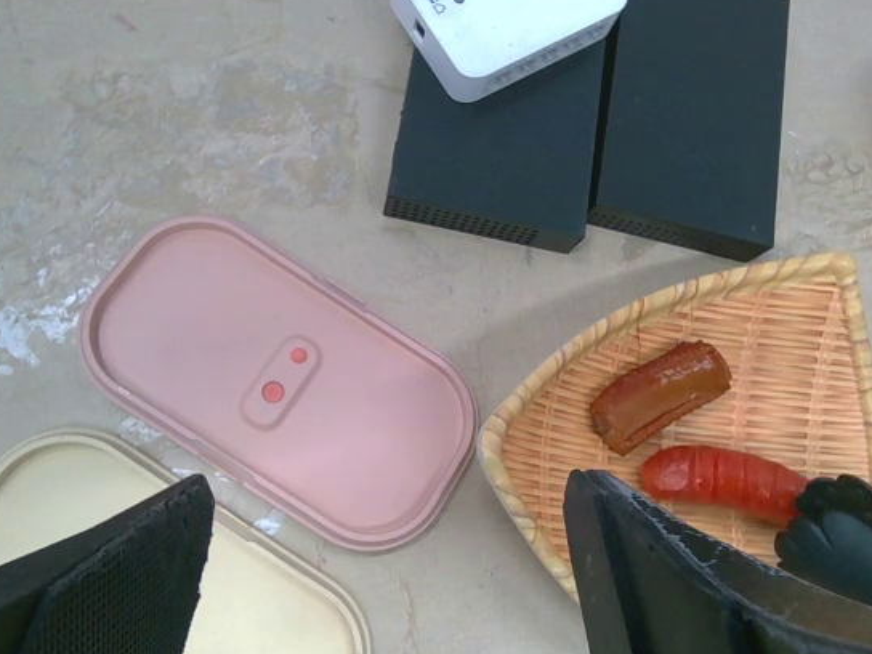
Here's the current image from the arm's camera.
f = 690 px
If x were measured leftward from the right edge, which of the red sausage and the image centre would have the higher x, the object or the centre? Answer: The centre
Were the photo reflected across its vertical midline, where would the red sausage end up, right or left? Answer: Left
